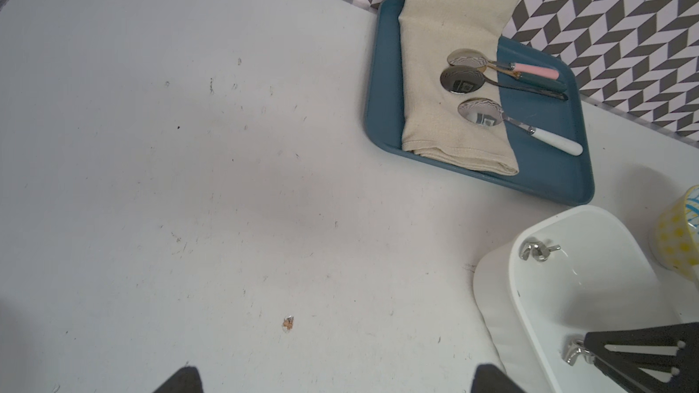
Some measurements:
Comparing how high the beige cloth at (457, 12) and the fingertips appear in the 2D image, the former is higher.
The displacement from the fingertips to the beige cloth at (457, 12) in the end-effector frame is 7.5 in to the right, 4.5 in up and 15.0 in forward.
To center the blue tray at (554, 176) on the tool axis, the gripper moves 12.4 in to the right and 2.5 in down.
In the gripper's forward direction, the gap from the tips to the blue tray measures 11.4 in.
